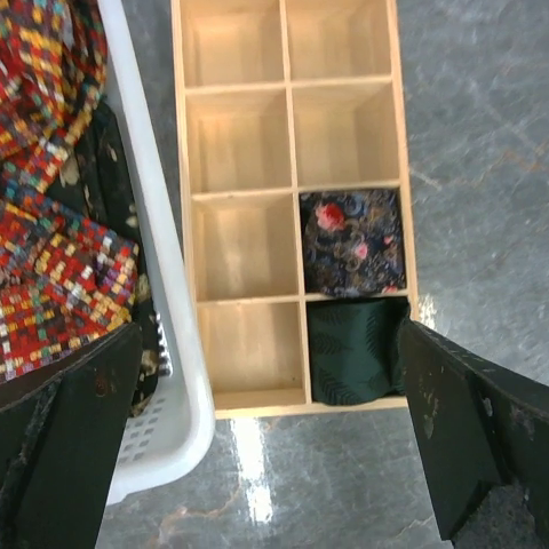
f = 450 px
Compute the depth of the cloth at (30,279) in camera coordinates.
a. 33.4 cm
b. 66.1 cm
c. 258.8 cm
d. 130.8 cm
a. 33.4 cm
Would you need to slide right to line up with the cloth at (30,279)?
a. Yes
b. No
b. No
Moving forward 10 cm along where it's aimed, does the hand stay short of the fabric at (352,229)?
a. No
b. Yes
b. Yes
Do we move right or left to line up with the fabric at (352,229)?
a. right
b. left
a. right
